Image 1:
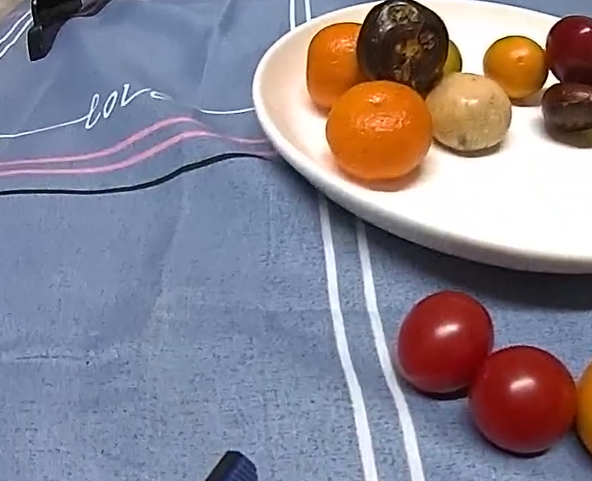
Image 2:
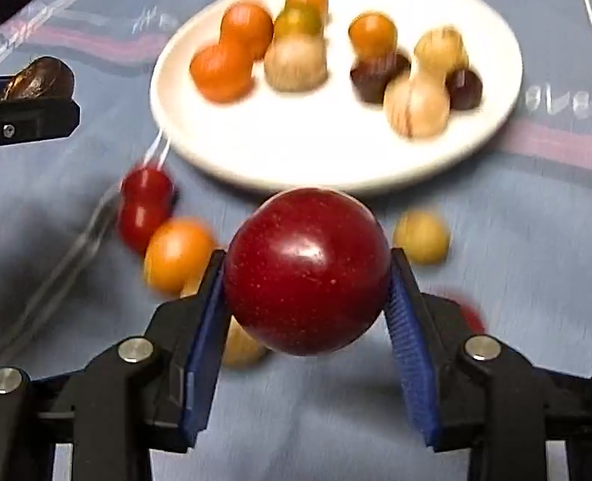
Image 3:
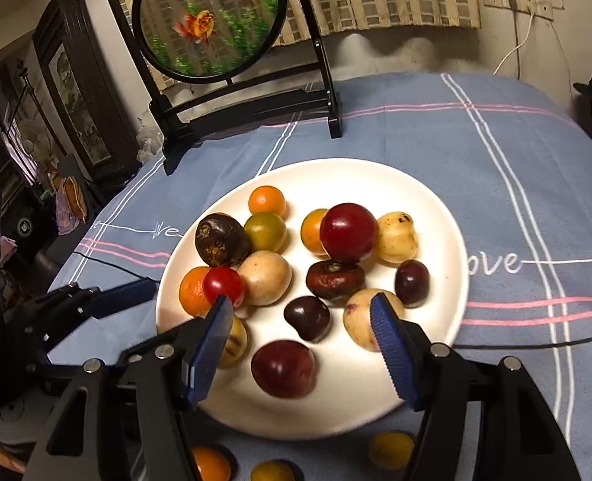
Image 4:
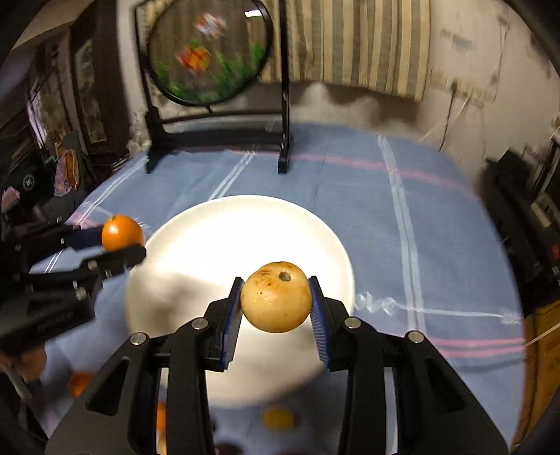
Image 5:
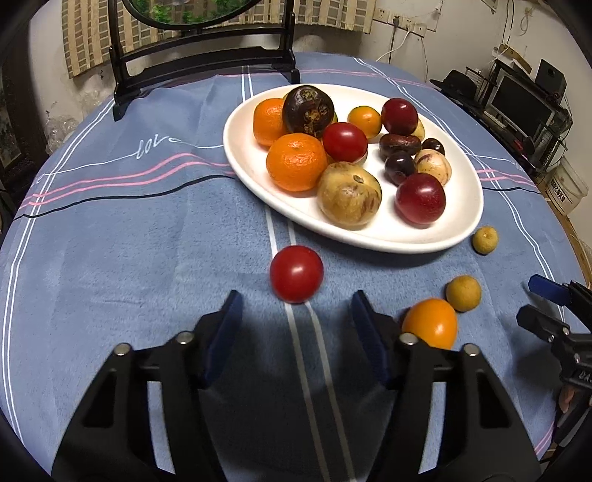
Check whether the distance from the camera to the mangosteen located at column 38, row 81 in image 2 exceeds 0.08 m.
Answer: yes
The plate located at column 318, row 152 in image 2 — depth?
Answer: 0.270 m
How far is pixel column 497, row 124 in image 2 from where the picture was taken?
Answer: 0.224 m
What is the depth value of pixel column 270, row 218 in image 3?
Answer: 0.229 m
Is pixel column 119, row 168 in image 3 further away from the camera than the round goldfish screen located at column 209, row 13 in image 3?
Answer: yes
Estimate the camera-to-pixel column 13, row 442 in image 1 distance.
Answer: 0.153 m
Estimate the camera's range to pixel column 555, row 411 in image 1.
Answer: 0.124 m
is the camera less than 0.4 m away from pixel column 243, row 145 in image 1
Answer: yes
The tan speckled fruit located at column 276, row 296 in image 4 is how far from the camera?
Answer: 0.092 m
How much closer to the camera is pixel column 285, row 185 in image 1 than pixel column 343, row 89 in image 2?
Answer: 0.082 m
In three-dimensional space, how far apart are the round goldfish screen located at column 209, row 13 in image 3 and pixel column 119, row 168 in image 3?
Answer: 1.402 m
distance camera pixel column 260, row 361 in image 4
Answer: 0.173 m
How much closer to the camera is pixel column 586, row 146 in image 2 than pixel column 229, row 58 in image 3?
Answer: 0.129 m
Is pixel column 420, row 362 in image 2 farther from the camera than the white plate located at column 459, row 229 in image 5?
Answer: no
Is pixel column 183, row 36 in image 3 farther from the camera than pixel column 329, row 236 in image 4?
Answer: yes
